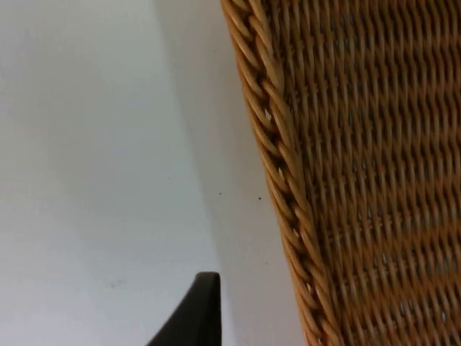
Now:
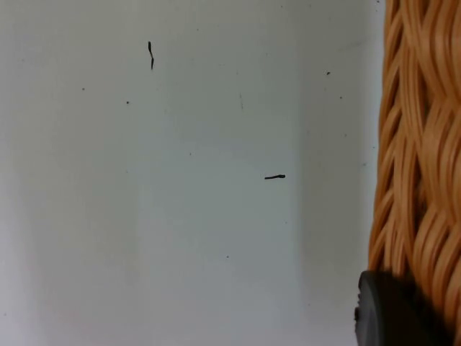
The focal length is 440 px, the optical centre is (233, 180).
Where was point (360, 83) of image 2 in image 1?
out of view
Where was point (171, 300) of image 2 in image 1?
out of view
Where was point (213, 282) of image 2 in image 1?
out of view
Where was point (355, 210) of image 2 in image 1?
out of view
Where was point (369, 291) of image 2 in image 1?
on the gripper
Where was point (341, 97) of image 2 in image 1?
out of view
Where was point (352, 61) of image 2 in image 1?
out of view
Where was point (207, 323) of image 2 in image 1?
out of view
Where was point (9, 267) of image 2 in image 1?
out of view
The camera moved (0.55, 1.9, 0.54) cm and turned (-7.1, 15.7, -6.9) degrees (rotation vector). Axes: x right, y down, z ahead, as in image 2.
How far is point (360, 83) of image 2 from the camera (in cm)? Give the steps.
Match in image 1: out of view, so can't triangulate
Estimated depth ~ 28.2 cm
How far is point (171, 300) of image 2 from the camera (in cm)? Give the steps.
Match in image 1: out of view, so can't triangulate
Estimated depth ~ 25.8 cm
